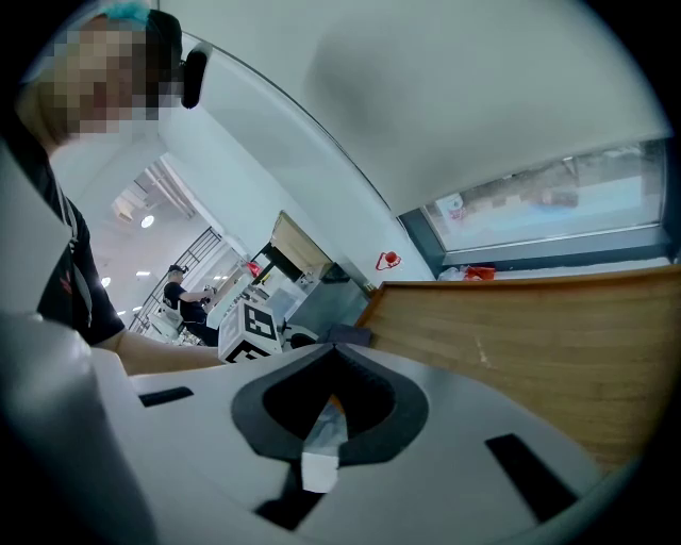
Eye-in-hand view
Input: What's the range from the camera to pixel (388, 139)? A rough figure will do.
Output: 0.32 m
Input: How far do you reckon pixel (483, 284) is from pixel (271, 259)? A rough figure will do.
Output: 0.62 m
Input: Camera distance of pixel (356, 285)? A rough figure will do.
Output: 0.44 m
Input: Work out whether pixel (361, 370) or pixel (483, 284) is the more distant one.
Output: pixel (483, 284)
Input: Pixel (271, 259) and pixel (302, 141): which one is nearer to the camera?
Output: pixel (302, 141)
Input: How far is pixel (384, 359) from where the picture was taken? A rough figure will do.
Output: 0.08 m
